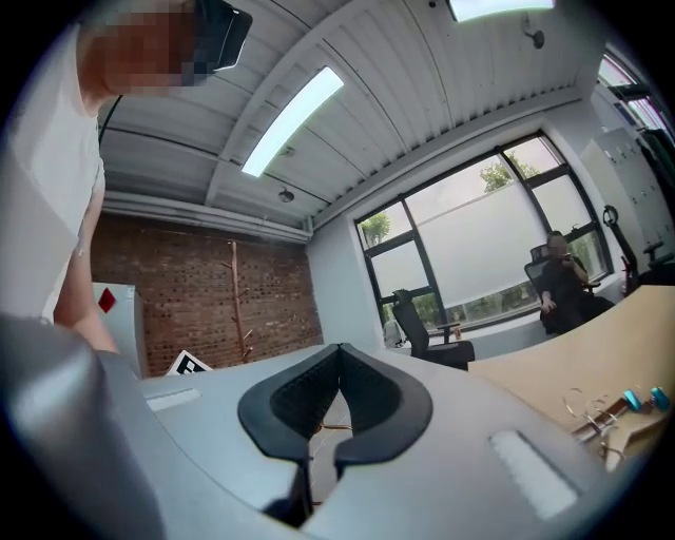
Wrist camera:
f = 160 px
Taking point [426, 136] as the reference, point [320, 270] is farther away by 1.32 metres.
Between point [407, 216] and the wooden coat stand at [236, 297], the more distant from the lens is point [407, 216].
Point [276, 343] and point [325, 332] differ in depth, and the closer of them is point [276, 343].
The segment joining point [335, 272] and the wooden coat stand at [236, 297] has a length of 1.85 metres.
A string stretched from point [320, 270] to point [276, 343] would measure 1.43 metres.
From the viewpoint of this photo, point [335, 272] is 2.67 metres away.
A straight line from point [325, 332] to point [389, 272] would be 1.56 metres long.
Point [407, 216] and point [426, 136] sit about 1.14 metres from each other.
